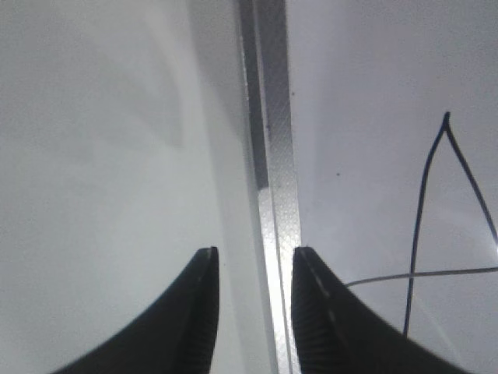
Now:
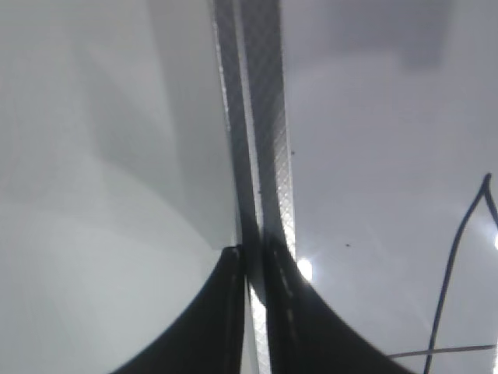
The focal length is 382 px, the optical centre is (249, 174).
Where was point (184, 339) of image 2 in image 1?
on the gripper
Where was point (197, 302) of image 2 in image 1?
on the gripper
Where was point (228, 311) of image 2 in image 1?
on the gripper
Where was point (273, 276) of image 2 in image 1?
on the gripper
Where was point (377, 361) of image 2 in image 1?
on the gripper
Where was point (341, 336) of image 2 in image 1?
on the gripper
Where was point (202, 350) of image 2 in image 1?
on the gripper
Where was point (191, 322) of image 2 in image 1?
on the gripper
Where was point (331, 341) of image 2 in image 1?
on the gripper
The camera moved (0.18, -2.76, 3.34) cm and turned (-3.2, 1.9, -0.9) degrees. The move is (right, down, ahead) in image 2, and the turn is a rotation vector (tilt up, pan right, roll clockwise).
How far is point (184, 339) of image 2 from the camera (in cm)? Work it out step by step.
Match in image 1: it moves with the camera, so can't triangulate
Estimated depth ~ 7.1 cm
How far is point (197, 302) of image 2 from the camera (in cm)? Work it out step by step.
Match in image 1: it moves with the camera, so can't triangulate
Estimated depth ~ 8.5 cm
